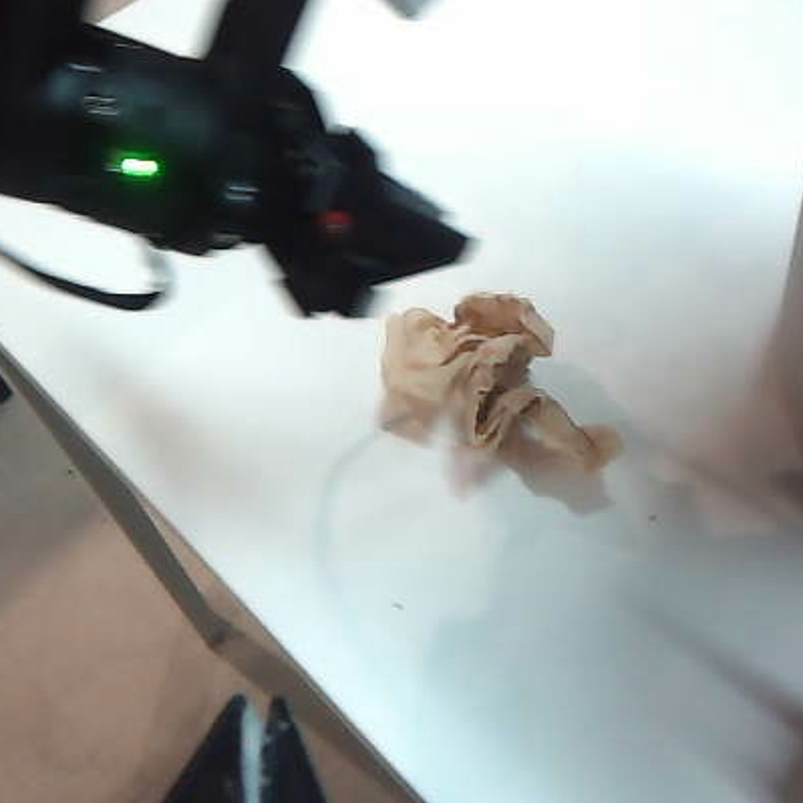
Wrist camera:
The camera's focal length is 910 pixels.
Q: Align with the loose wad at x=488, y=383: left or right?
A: right
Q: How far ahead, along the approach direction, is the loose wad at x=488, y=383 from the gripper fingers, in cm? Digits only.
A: 28
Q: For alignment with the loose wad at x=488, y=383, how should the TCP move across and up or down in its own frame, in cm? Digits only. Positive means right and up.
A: [7, -14]
